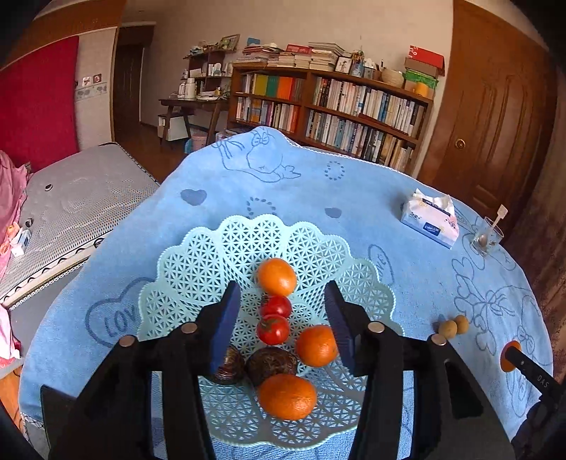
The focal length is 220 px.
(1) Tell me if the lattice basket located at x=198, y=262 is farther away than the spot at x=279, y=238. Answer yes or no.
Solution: No
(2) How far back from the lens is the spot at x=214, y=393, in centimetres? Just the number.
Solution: 12.0
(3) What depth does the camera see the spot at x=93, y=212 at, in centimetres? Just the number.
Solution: 75.1
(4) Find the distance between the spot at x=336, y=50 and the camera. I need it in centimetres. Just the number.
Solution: 101.2
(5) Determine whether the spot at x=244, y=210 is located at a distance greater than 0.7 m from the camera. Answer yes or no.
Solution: No
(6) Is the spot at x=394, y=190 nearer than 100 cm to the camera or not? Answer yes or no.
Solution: Yes
